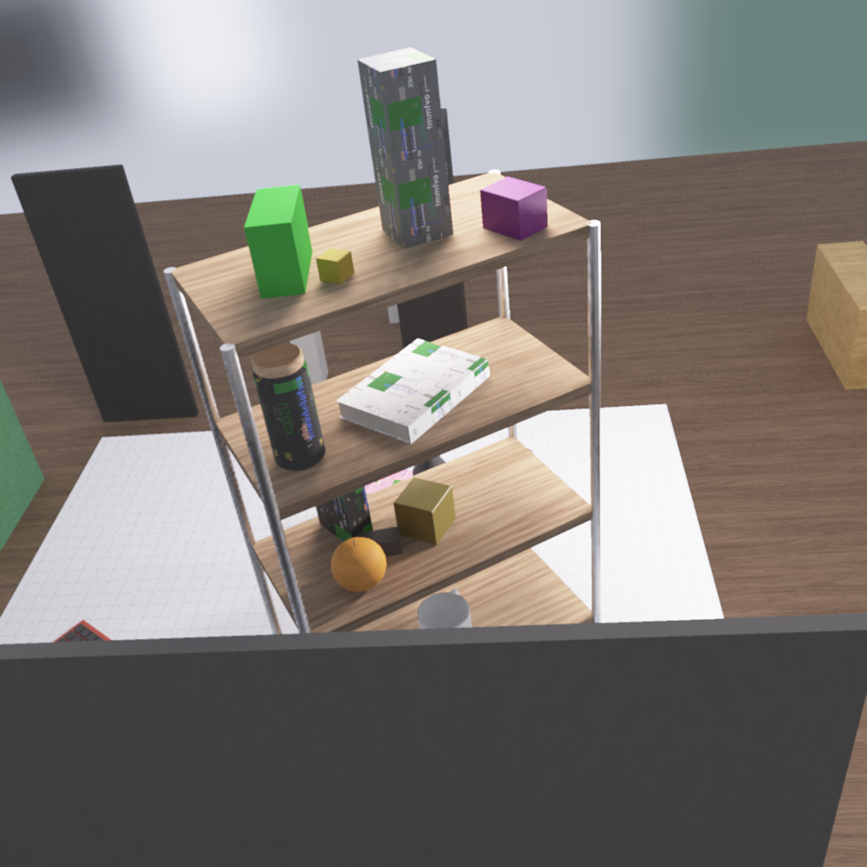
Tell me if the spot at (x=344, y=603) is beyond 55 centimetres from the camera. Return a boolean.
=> true
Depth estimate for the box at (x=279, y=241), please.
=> Somewhere near 101 centimetres.
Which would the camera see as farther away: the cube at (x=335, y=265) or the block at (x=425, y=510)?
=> The more distant is the block.
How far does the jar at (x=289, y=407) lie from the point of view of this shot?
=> That's 110 centimetres.
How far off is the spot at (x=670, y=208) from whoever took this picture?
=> Its depth is about 508 centimetres.
